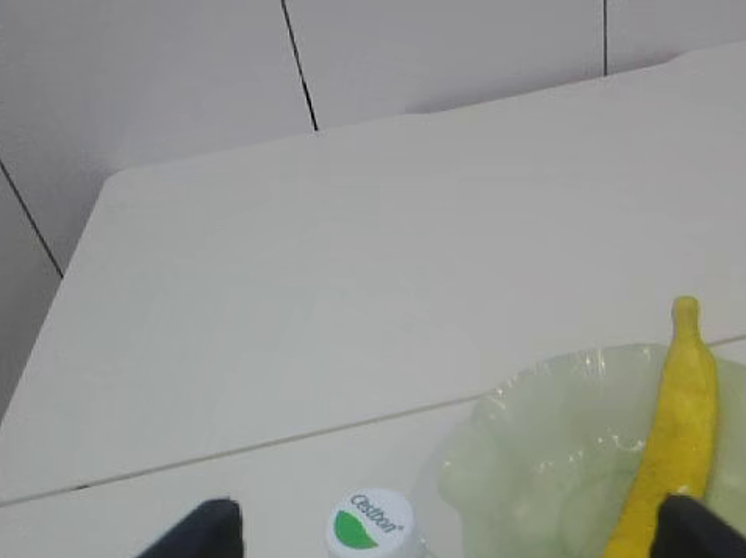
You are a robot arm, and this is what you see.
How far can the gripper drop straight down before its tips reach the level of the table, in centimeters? about 27.8 cm
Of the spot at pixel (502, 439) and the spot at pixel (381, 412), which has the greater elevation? the spot at pixel (502, 439)
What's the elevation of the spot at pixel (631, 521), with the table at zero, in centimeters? about 3.9 cm
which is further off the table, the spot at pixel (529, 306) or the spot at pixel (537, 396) the spot at pixel (537, 396)
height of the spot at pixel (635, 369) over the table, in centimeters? about 4.8 cm
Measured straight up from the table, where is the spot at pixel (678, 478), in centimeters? about 3.7 cm
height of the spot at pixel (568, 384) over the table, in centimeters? about 4.4 cm
